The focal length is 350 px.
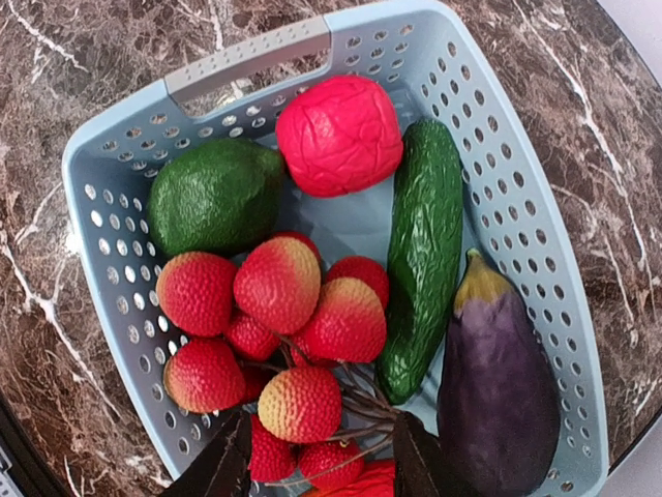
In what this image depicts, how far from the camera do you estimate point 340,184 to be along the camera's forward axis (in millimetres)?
177

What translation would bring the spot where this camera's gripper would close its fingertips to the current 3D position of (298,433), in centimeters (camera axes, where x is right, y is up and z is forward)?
(-1.1, -2.9, 4.9)

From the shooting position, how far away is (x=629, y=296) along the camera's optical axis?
0.218m

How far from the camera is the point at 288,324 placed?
0.144 meters

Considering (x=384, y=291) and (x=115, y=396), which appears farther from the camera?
(x=115, y=396)

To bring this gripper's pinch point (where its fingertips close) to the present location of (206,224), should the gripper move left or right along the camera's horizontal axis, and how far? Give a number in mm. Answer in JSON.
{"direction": "left", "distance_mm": 54}

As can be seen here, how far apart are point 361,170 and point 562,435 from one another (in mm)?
211

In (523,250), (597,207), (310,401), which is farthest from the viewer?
(597,207)

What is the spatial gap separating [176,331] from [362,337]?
107mm

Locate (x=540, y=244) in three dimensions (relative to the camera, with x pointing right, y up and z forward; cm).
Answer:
(10.9, 0.2, 15.4)

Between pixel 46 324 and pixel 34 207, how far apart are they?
0.095m

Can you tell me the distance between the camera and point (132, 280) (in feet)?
0.542

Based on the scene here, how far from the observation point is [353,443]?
0.181 meters

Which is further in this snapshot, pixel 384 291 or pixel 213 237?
pixel 384 291

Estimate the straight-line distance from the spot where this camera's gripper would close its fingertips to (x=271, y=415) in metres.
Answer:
0.059

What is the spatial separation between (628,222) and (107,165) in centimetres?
37.7

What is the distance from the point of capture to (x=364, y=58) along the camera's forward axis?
0.554ft

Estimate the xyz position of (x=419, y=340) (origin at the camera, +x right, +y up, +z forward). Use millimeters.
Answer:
(52, -48, 178)

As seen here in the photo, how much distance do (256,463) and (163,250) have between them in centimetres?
11.8

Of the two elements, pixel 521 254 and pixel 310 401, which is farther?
pixel 521 254

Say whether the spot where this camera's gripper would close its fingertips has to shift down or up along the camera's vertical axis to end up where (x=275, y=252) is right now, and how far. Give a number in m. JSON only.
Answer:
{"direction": "up", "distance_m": 0.051}

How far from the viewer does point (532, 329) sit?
7.22 inches

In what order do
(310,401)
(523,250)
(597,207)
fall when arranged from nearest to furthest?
(310,401), (523,250), (597,207)

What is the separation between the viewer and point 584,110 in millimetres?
224

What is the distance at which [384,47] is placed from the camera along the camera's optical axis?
0.163m

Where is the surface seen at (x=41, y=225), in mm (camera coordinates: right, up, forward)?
(-222, 19, 221)

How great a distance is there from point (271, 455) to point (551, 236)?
170 mm
